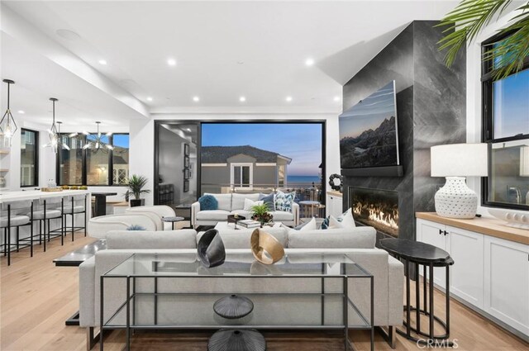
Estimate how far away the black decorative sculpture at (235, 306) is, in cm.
172.1
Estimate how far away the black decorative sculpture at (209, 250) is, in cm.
174.9
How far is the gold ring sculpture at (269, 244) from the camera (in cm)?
182.2
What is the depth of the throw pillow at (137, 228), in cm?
236.5
